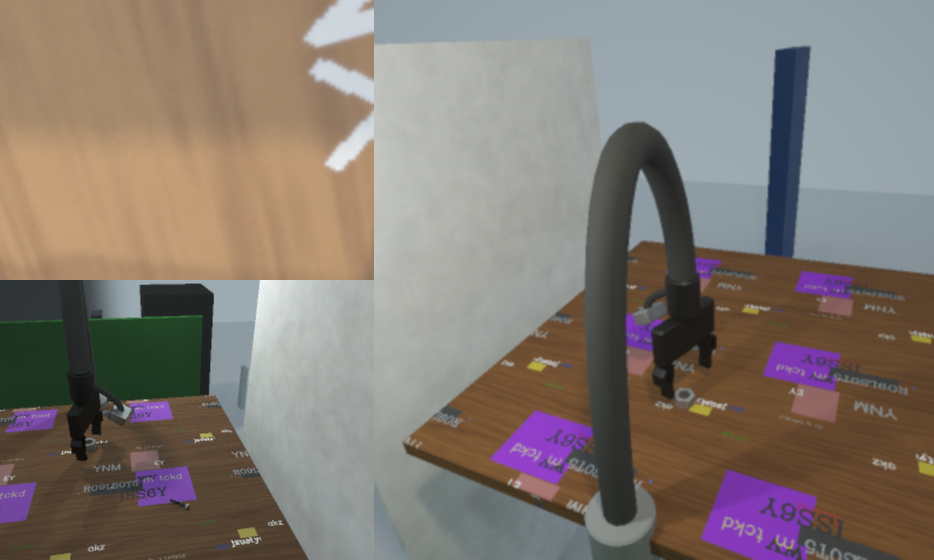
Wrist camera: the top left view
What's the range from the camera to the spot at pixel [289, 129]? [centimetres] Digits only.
12.5
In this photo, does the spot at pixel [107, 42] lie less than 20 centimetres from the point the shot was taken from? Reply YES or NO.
YES
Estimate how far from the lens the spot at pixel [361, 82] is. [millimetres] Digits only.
123
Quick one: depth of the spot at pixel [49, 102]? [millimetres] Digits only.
118
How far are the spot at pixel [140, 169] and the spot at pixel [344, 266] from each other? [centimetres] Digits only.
3.9
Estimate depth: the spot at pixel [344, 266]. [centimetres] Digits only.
13.7
